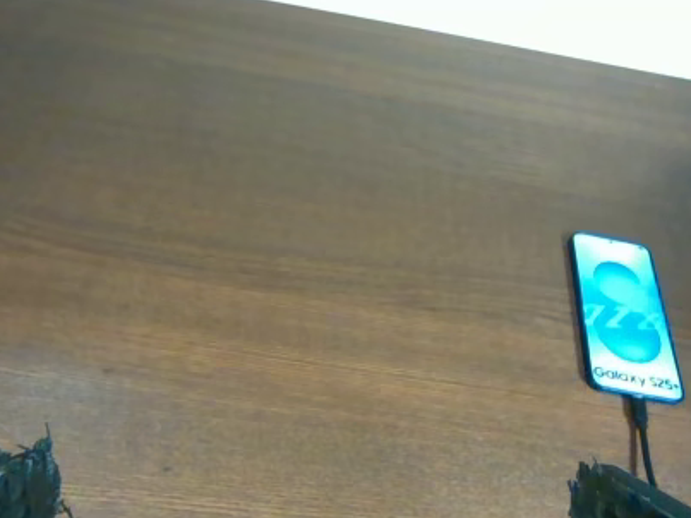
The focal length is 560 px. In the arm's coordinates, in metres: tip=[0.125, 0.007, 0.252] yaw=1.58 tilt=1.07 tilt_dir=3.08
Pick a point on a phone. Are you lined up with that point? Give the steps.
Phone: pixel (628, 350)
Spot straight below the gripper: below the image
Offset right in the image ≈ 0.284 m
Offset up in the image ≈ 0.192 m
Image right, in the arm's axes = (cos(yaw), sin(yaw)) = (cos(1.58), sin(1.58)) = (-0.009, 1.000)
Image up, in the arm's axes = (-sin(yaw), cos(yaw)) = (-1.000, -0.009)
Move = offset right × image right + offset up × image up = 0.284 × (-0.009, 1.000) + 0.192 × (-1.000, -0.009) = (-0.195, 0.282) m
Target = tip + move = (0.125, 0.007) + (-0.195, 0.282) = (-0.070, 0.289) m
Length of the move = √((-0.195)² + 0.282²) = 0.343 m
Lined up (within 0.02 m)? 0.343 ≥ 0.02, so no
